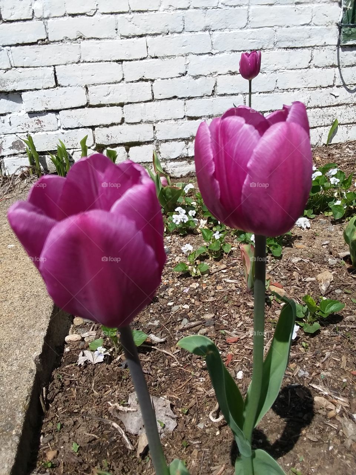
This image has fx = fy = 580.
[INFO] camera depth of the white brick located at (x=45, y=55): 1.71 m
[INFO] camera depth of pixel (x=95, y=282): 0.49 m
[INFO] camera depth of pixel (x=226, y=262): 1.31 m
[INFO] camera depth of pixel (x=24, y=326): 1.03 m
[INFO] camera depth of pixel (x=78, y=46): 1.71 m
[INFO] the white brick located at (x=45, y=55) / pixel (x=78, y=46) distance: 0.10 m
